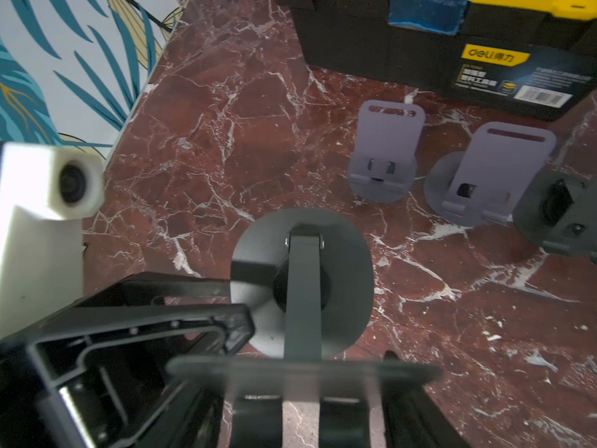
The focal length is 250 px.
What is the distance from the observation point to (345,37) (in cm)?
30.6

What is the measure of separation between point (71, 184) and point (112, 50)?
51.5cm

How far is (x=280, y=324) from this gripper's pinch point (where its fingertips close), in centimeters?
5.1

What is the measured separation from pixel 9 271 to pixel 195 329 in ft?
0.267

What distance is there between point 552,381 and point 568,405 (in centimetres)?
2.0

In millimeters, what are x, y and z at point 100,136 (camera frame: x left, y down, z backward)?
(393, -162, -501)

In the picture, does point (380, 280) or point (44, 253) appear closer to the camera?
point (44, 253)

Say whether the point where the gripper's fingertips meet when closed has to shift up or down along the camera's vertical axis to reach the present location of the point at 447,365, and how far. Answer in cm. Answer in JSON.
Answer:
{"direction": "down", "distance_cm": 8.7}

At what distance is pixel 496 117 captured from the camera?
1.000 feet

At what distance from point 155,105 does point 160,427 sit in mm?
517

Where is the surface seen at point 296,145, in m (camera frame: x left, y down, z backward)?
(0.003, -0.106, -0.365)

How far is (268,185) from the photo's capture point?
36.2 cm

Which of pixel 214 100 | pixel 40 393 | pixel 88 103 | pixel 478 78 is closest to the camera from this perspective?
pixel 40 393

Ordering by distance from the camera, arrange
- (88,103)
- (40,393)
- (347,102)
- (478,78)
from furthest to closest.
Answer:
(88,103), (347,102), (478,78), (40,393)

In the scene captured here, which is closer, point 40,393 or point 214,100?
point 40,393

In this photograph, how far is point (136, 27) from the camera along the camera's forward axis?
0.498 m

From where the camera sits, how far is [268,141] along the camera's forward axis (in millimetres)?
379

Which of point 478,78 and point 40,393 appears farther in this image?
point 478,78

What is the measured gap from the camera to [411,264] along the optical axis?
0.292m

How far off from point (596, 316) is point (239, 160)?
438mm

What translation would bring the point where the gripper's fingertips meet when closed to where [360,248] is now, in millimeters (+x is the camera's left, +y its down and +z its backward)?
(-35, -36, -50)

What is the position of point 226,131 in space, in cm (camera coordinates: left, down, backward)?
(11.5, -13.8, -40.3)

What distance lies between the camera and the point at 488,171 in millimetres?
228

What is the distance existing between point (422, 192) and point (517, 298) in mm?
139

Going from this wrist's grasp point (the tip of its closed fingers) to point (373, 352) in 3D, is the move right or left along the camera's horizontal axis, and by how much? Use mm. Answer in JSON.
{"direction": "right", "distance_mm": 82}

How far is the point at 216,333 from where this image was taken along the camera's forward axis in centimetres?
12.3

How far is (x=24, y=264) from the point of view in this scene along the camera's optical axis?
0.375 ft
